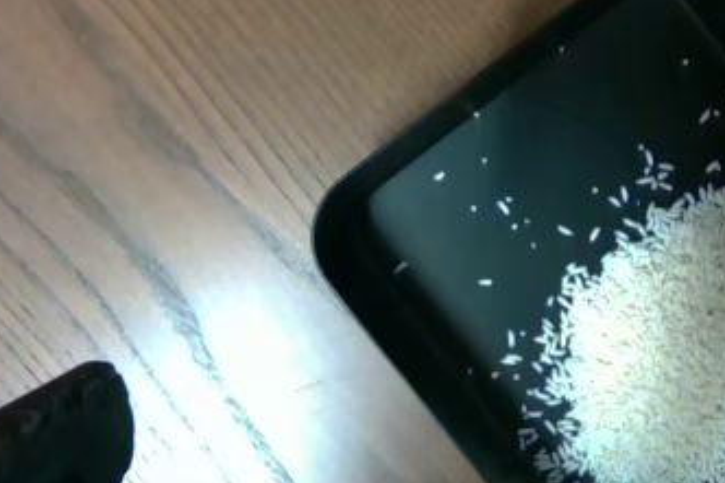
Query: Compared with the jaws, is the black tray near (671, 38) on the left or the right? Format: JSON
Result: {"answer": "right"}
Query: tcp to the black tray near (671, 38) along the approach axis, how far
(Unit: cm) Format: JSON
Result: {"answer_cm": 21}
